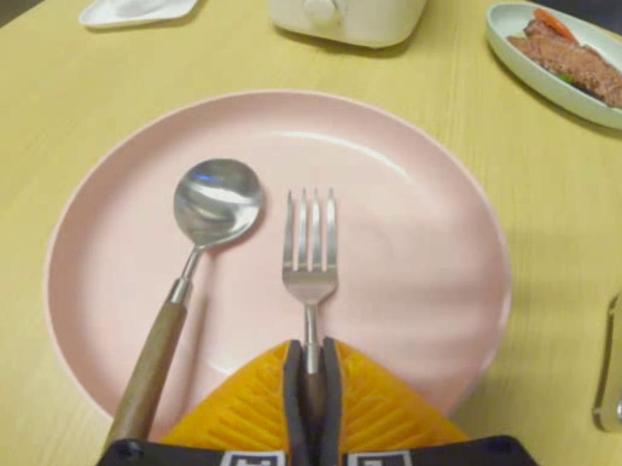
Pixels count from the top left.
<question>For this image, determine the depth of point (x=279, y=59).
Options: 296 mm | 625 mm</question>
<answer>296 mm</answer>
<question>Guess how far point (x=612, y=45) is from the lens.
Options: 213 mm | 108 mm | 299 mm | 152 mm</question>
<answer>299 mm</answer>
<question>For point (x=69, y=325) and point (x=261, y=438), whose distance to the camera is larger?
Options: point (x=261, y=438) | point (x=69, y=325)</question>
<answer>point (x=69, y=325)</answer>
